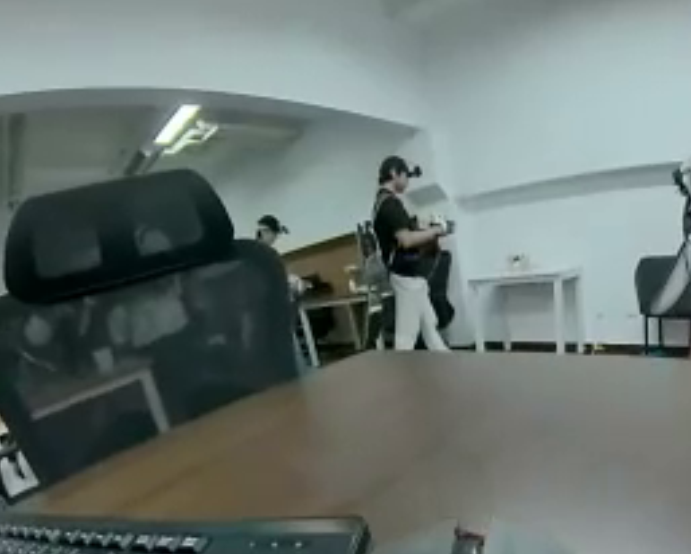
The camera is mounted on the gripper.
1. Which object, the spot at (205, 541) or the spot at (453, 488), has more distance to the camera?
spot at (453, 488)
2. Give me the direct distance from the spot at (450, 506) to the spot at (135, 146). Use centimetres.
628.5
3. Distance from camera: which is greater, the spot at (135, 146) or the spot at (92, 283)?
spot at (135, 146)
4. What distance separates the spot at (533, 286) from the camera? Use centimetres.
355.5
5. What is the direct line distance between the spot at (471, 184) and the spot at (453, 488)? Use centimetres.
387.0
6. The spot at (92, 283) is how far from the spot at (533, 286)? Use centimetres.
359.4
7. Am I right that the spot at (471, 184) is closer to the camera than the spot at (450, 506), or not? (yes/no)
no
